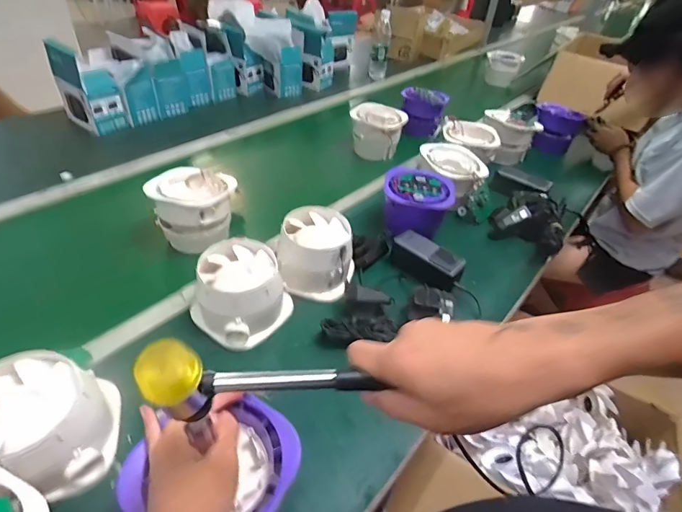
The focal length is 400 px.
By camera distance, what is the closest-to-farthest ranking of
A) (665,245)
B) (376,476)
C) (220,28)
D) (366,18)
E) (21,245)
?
(376,476)
(21,245)
(665,245)
(220,28)
(366,18)

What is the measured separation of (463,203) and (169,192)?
1.932ft

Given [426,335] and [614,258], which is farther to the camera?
[614,258]

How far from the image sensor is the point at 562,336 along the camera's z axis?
0.783ft

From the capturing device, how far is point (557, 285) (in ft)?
4.03

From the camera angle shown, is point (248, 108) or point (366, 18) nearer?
point (248, 108)

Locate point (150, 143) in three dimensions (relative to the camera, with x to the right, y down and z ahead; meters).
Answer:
(-0.627, -0.370, 1.336)

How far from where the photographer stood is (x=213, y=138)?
106.1 cm

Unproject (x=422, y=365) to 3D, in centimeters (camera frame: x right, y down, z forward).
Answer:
(5.0, 6.6, 24.4)

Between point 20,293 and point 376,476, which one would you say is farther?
point 20,293

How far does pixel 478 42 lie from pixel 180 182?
1512 millimetres

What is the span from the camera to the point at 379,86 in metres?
1.44

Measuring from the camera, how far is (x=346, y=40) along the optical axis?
5.157 ft

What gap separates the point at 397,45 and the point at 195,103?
3.049 feet

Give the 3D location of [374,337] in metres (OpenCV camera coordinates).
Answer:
(0.049, 0.119, 0.583)

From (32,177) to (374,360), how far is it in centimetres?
139.8

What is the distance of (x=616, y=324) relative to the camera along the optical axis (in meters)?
0.24

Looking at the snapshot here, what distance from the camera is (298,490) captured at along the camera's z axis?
1.495 feet

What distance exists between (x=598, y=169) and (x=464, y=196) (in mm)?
673

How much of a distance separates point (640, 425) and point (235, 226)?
1042 mm

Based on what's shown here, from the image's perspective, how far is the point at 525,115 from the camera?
1.13 m

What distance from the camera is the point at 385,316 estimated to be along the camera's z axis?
0.60 metres

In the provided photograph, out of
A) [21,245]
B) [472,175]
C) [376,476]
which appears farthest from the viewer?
[472,175]
